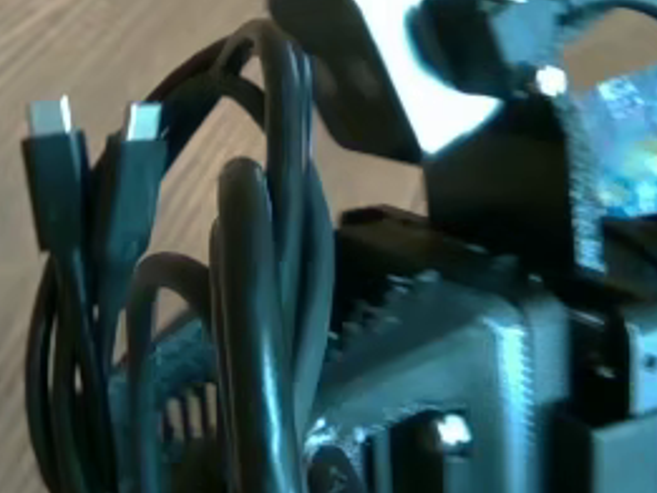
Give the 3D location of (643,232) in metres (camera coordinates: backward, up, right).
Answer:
(-0.197, 0.003, 0.074)

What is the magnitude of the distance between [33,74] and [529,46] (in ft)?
1.166

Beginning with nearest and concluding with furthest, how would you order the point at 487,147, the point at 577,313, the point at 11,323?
the point at 577,313, the point at 487,147, the point at 11,323

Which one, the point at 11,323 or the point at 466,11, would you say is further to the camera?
the point at 11,323

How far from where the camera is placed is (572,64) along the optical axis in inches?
30.92

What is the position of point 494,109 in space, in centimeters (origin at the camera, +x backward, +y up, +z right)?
(-16.6, 2.8, 3.3)

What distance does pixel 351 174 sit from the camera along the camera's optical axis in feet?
2.093

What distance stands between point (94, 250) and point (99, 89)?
347 mm

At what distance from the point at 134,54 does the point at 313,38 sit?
35.8 centimetres

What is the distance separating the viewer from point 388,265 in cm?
17.4

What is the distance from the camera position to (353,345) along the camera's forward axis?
0.142 meters

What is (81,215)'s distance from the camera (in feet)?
0.493

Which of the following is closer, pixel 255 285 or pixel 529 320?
pixel 255 285

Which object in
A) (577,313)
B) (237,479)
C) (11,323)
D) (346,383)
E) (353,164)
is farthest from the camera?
(353,164)

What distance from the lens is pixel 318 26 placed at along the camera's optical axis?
16.7cm

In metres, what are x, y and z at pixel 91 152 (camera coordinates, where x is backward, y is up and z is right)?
(-0.454, 0.053, -0.134)

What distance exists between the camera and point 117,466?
153mm

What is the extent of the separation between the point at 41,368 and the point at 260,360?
3.61 inches

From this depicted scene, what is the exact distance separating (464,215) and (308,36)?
0.180 ft

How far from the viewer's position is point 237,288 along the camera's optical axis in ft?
0.270

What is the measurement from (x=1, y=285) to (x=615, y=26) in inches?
23.18

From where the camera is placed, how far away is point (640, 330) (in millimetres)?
147

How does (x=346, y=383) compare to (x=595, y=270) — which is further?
(x=595, y=270)
